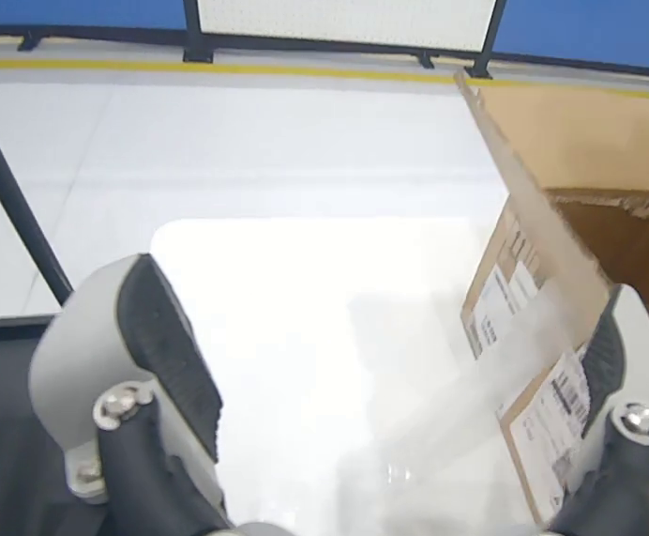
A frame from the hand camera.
camera to the spot at pixel (99,105) longer than camera to the spot at pixel (389,31)? (Y/N) N
I'm trying to figure out if the spot at pixel (181,79) or the spot at pixel (22,136) is closer to the camera. Which? the spot at pixel (22,136)
Checking: how far is the spot at pixel (364,57) from my camera right now? approx. 2.48 metres
Tell me how far it is between the spot at pixel (99,105) and the spot at pixel (22,136). approx. 0.33 metres
Estimate depth: the spot at pixel (644,53). approx. 2.45 metres
Straight-line distance, the spot at pixel (644,53) to the spot at pixel (181,79)? approx. 2.66 metres
